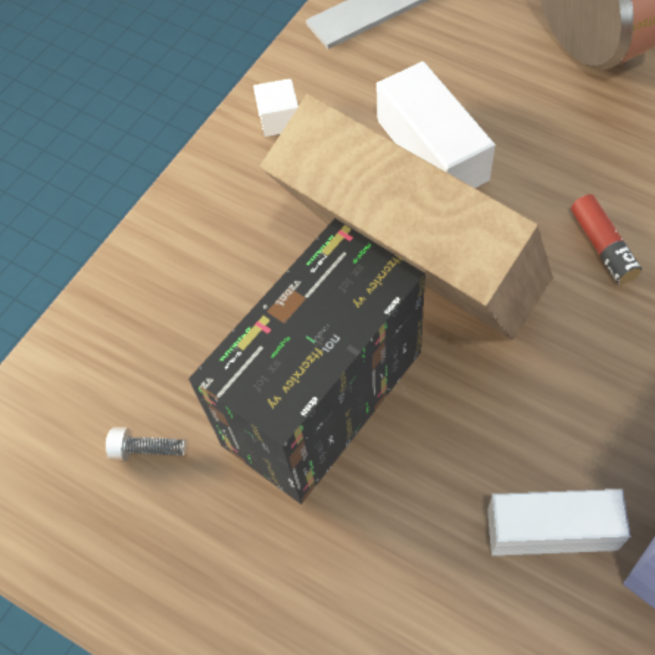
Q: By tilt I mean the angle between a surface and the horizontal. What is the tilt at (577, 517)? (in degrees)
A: 0 deg.
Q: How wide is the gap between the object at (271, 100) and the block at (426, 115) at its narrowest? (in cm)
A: 4.4 centimetres.
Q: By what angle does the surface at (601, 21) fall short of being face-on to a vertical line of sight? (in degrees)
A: 90 deg.
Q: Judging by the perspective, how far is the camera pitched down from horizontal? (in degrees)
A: 62 deg.
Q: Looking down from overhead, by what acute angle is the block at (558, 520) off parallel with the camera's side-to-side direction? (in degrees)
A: 0 deg.
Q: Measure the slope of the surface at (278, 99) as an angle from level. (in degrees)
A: 0 deg.
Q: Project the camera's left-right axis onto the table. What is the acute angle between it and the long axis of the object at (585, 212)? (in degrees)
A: 69 deg.
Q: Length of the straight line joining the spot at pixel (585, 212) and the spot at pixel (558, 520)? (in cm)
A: 17.0 centimetres.
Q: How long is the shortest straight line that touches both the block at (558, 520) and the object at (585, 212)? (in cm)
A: 11.6 centimetres.
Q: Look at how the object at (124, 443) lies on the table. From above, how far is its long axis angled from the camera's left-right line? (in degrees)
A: 5 deg.
